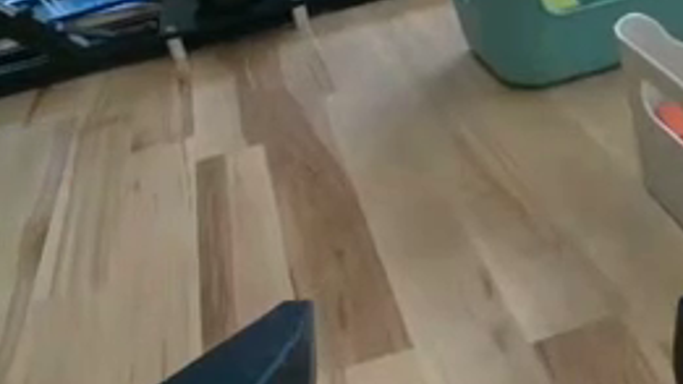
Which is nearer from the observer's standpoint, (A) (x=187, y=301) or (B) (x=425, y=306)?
(B) (x=425, y=306)

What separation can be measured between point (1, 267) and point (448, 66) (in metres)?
0.32

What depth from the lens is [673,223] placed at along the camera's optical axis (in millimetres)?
388

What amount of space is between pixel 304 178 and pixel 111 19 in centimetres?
46.7

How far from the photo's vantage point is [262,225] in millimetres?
466

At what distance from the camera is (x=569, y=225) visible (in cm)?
40.4

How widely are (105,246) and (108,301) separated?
5.5 cm

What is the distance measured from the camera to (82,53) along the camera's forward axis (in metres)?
0.74

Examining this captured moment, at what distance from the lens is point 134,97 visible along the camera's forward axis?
67.9cm

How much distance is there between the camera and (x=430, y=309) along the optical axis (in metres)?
0.37

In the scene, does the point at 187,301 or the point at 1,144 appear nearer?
the point at 187,301

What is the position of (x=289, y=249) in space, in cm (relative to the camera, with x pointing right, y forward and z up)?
(-2.6, 44.0, -2.9)

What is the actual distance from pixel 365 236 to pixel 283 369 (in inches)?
13.69

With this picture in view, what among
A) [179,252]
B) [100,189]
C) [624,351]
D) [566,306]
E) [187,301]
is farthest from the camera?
[100,189]

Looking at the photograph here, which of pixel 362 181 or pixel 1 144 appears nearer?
pixel 362 181

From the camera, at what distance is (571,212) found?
1.350ft

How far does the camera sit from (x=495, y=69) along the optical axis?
545mm

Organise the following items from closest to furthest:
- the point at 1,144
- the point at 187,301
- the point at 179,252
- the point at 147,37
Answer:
the point at 187,301 → the point at 179,252 → the point at 1,144 → the point at 147,37

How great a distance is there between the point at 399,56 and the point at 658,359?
0.37 metres

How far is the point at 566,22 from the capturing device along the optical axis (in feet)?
1.62

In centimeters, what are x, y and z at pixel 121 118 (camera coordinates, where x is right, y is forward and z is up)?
(-16.1, 64.6, 5.4)

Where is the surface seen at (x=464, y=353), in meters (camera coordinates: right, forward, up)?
(0.051, 0.345, -0.067)

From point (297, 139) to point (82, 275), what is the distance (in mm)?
159
